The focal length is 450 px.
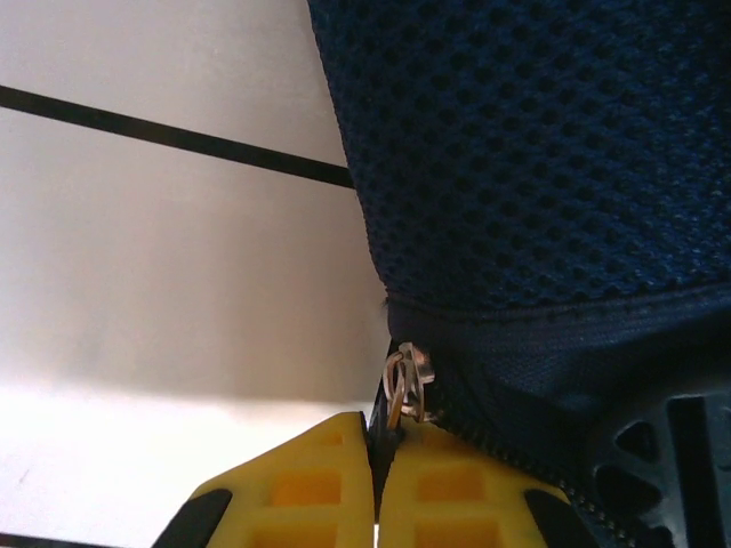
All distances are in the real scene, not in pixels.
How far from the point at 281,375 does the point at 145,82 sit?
6.7cm

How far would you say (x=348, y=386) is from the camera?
104mm

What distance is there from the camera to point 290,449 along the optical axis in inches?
3.00

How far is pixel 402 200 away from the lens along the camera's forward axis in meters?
0.07

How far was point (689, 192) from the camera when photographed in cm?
6.2

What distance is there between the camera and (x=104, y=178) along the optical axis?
0.298ft

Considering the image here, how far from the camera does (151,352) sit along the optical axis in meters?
0.10

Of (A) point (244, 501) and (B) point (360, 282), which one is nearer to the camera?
(A) point (244, 501)

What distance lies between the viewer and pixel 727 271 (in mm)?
62

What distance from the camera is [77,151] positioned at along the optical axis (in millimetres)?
89

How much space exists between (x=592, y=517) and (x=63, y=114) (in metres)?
0.12

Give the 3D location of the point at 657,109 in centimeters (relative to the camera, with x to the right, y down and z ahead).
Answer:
(4.0, -2.3, 6.0)

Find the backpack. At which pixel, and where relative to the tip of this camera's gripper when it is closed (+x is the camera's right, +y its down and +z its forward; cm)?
(537, 171), offset (2.2, -4.8, -3.4)

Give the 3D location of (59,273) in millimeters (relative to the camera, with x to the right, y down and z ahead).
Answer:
(-64, -1, 94)

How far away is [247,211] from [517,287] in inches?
2.24

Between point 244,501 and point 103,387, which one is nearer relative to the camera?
point 244,501

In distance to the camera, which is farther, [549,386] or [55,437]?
[55,437]

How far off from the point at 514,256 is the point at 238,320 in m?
0.06
